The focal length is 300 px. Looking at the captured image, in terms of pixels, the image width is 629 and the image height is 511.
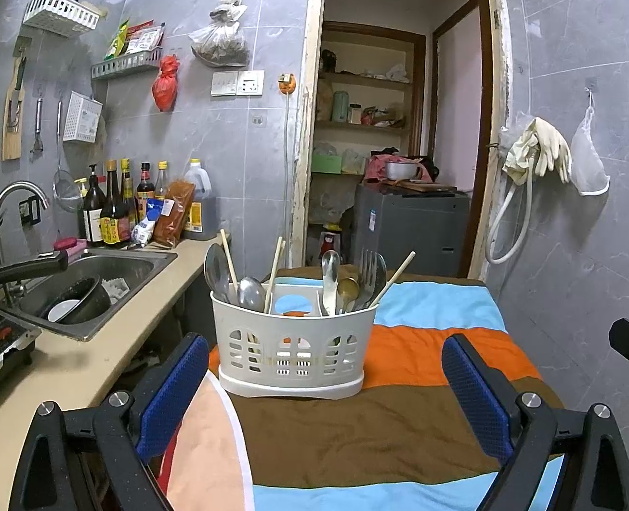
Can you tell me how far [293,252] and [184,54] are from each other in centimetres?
81.1

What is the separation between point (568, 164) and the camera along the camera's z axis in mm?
576

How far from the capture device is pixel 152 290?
0.557m

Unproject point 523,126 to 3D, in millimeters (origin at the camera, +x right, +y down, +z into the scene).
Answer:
(710, -441, 752)

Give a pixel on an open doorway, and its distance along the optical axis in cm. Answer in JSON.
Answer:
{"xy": [397, 146], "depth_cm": 213.3}

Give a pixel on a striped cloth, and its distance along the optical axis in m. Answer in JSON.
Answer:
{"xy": [369, 420], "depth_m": 0.305}

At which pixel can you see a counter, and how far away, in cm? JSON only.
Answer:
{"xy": [95, 362], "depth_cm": 32.7}

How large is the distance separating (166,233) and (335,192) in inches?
62.16

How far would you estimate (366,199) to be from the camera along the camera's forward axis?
5.036 feet

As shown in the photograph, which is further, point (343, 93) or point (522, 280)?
point (343, 93)

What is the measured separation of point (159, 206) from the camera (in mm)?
841

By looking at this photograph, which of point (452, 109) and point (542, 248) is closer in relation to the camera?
point (542, 248)

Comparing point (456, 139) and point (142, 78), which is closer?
point (142, 78)

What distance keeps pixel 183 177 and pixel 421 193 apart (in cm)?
107.0

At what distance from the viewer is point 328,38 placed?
185.7 cm

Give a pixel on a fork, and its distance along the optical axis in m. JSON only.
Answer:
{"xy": [369, 274], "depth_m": 0.339}

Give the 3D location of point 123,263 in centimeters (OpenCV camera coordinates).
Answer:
(-55.7, 2.4, 73.1)

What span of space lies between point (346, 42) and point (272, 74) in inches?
62.65

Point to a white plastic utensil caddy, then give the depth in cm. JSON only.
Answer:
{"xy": [294, 353], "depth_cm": 31.0}

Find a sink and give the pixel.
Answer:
[89, 291]

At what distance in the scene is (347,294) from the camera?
35.4 centimetres

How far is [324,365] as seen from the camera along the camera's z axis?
32.1 cm

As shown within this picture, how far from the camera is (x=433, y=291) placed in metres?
0.595
